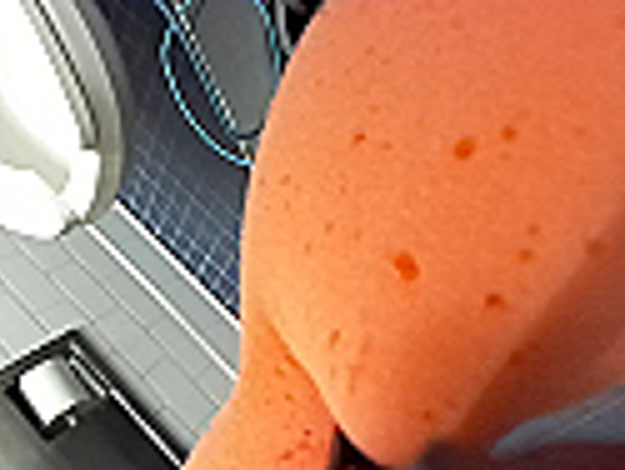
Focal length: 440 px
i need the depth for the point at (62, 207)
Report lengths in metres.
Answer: 0.548 meters.
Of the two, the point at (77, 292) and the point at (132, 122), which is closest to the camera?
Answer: The point at (132, 122).
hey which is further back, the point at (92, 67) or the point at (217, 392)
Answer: The point at (217, 392).
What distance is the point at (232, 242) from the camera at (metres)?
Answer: 0.970 meters.
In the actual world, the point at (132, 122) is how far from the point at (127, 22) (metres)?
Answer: 0.502 meters.
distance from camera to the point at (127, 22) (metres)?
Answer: 0.880 meters.
